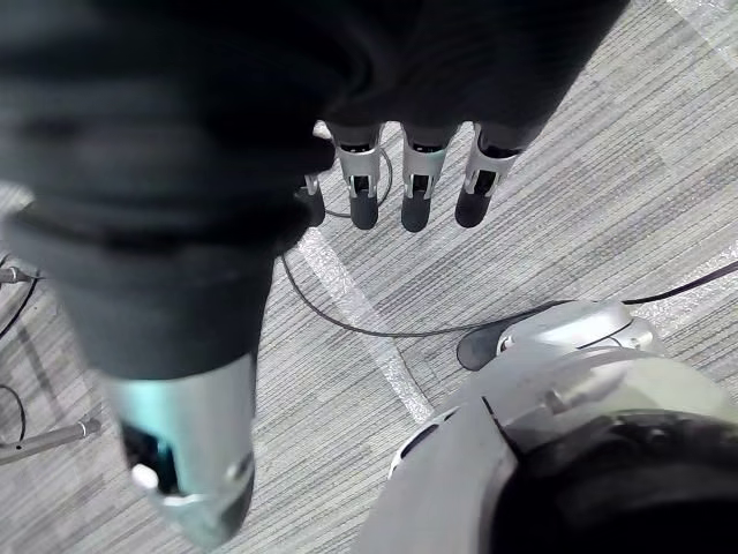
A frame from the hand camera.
more remote of the spot at pixel <615, 312> and the spot at pixel <183, 395>: spot at pixel <615, 312>
range to the spot at pixel <617, 398> (centimetres): 5.7
farther target (the spot at pixel <311, 449>, the spot at pixel <197, 450>): spot at pixel <311, 449>
the spot at pixel <197, 450> ↔ the spot at pixel <311, 449> distance (centimetres): 64.1
